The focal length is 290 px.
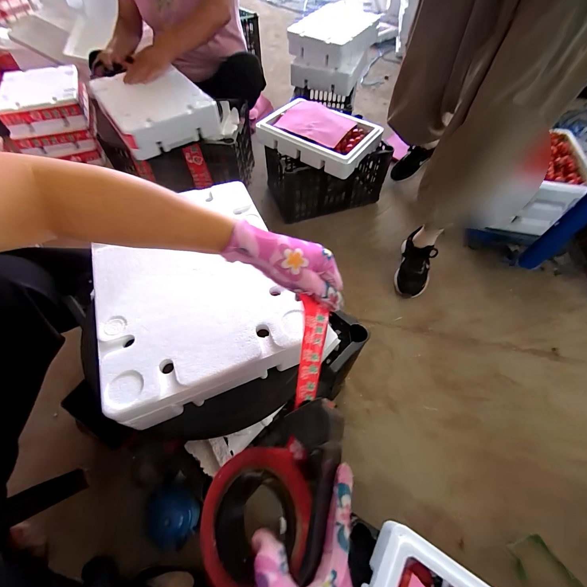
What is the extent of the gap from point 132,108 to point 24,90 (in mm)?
748

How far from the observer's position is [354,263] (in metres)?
0.977

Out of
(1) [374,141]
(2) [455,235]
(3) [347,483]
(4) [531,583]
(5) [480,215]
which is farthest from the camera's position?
(2) [455,235]

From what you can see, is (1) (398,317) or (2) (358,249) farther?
(2) (358,249)

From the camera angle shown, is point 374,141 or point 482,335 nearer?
point 482,335

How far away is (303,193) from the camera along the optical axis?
39.15 inches

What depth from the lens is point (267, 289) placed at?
404mm

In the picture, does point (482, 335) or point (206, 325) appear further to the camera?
point (482, 335)

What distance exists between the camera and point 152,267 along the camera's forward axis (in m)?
0.422

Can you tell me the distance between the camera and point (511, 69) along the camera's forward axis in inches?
20.69

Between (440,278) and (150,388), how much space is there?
0.914m

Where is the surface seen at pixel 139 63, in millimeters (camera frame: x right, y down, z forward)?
(-498, -744, 909)

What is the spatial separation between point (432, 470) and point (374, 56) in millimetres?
2595

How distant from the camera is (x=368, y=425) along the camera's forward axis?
0.700m

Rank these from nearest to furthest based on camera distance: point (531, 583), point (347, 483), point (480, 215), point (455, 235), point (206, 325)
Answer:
point (347, 483) < point (206, 325) < point (531, 583) < point (480, 215) < point (455, 235)

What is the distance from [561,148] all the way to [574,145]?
75 millimetres

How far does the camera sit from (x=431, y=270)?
0.953 m

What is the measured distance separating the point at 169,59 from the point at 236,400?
1.082 m

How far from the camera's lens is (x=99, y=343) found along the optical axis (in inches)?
13.93

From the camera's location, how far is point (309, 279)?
293 millimetres

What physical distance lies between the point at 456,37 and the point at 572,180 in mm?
557

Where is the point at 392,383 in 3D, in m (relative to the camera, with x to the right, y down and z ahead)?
(0.258, 0.233, 0.752)

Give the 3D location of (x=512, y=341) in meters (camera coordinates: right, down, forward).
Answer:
(0.642, 0.138, 0.837)
